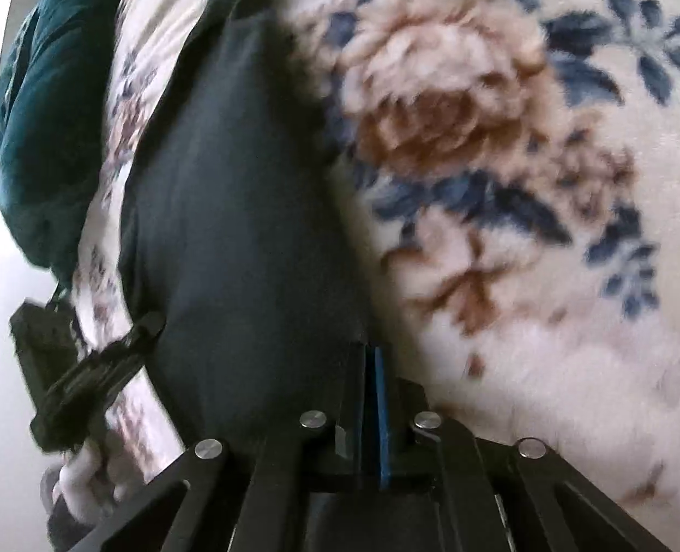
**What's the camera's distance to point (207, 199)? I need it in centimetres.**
17.1

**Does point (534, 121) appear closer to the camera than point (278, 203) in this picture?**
yes

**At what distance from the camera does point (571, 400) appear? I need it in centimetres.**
9.3

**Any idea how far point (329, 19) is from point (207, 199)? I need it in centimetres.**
11.4

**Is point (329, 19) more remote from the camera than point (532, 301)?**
yes

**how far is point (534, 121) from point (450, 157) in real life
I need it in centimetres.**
3.3

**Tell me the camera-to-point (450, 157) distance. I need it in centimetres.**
10.9

